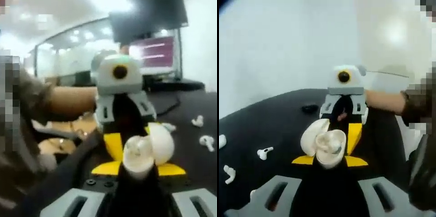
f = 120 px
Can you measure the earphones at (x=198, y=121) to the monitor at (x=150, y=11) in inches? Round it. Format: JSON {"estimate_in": 30}
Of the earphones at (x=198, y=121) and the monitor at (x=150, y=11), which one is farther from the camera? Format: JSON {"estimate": "monitor"}
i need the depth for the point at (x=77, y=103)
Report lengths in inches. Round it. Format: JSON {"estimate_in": 13}
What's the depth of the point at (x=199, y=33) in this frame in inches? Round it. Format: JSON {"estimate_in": 37}
